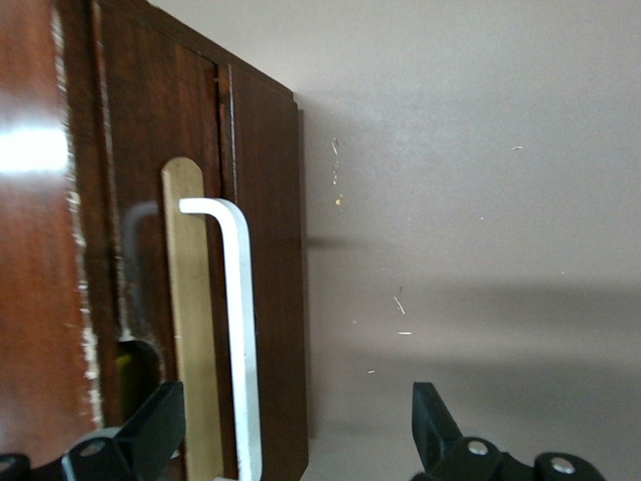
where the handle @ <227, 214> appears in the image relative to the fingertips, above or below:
above
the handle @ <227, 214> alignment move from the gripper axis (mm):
left: 35, up: 74
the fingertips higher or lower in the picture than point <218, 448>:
higher
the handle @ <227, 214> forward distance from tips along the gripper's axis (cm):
2.5
